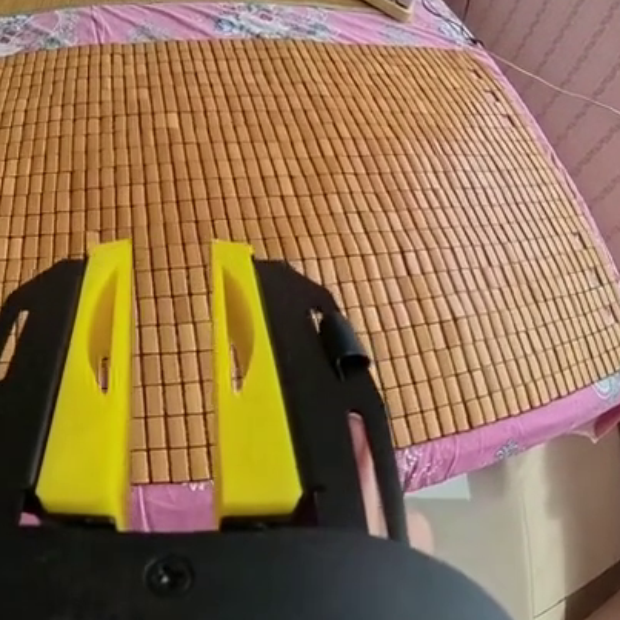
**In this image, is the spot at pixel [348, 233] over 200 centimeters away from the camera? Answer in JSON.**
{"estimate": false}

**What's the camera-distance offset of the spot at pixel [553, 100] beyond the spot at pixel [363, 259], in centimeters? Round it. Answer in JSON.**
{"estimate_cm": 70}

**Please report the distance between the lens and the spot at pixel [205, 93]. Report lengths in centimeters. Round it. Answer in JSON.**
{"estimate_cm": 74}

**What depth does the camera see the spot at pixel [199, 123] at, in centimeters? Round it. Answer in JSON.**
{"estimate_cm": 70}

